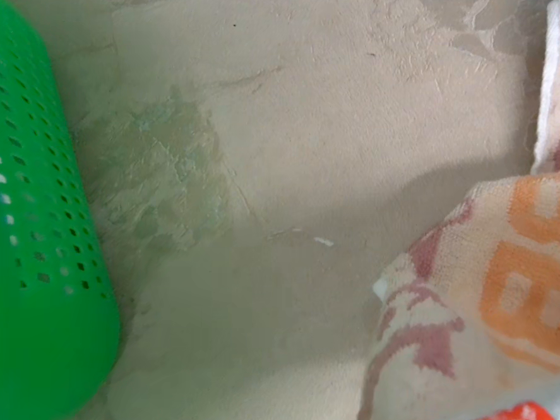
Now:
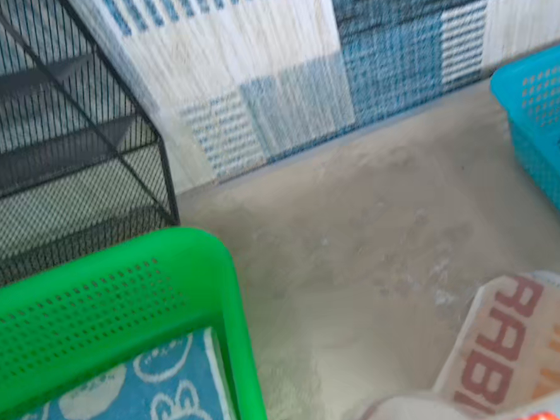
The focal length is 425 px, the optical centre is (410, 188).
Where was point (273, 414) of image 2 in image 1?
[137, 201]
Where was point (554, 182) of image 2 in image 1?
out of view
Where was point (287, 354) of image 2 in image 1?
[156, 97]
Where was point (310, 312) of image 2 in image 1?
[195, 24]
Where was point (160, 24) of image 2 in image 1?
out of view
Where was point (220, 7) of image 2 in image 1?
out of view
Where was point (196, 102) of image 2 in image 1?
out of view
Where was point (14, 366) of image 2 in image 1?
out of view
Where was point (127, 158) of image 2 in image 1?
out of view
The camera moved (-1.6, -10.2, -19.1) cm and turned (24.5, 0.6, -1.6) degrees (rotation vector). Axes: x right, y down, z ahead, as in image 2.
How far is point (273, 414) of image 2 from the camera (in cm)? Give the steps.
Same point in image 1: (137, 201)
Lens distortion: small, but non-square pixels can throw off triangulation
Depth ~ 38.1 cm
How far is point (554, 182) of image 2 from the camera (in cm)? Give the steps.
Same point in image 1: out of view, so can't triangulate
Depth ~ 44.9 cm
